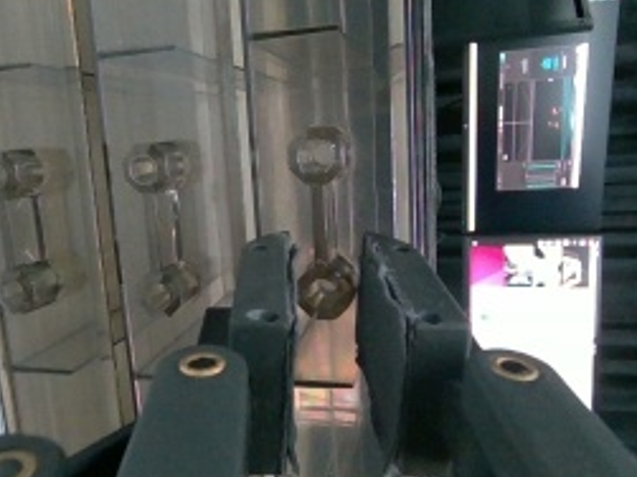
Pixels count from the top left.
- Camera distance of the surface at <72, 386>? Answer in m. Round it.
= 0.12
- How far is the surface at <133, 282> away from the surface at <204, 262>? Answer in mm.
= 20
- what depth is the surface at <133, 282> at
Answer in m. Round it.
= 0.12
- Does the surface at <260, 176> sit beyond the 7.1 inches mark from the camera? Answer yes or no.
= No.
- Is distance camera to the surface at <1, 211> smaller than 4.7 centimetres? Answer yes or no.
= No.
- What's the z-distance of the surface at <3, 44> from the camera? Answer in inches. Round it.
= 4
